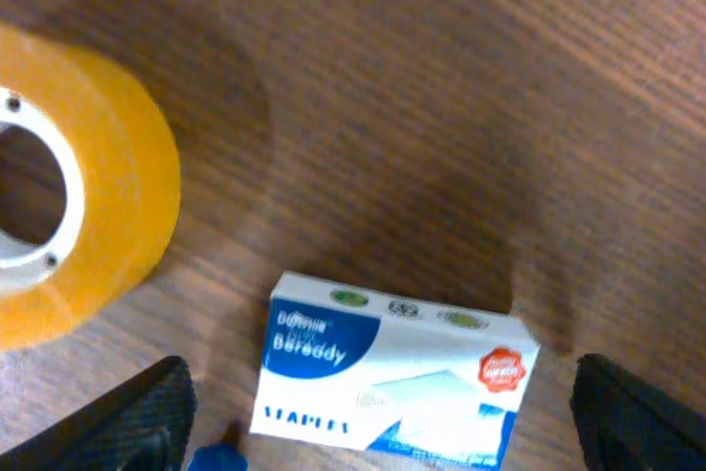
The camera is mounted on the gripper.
what's the in-plane offset to the yellow tape roll seen at [21, 291] from the tool tip's line
Use m. Return JSON. Use signs: + is right and down.
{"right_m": -0.063, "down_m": -0.025}
Shift the hand to face the box seen at [396, 372]: how much over and up or down (m)? Return JSON. Count right and down as positive.
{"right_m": 0.002, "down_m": -0.008}
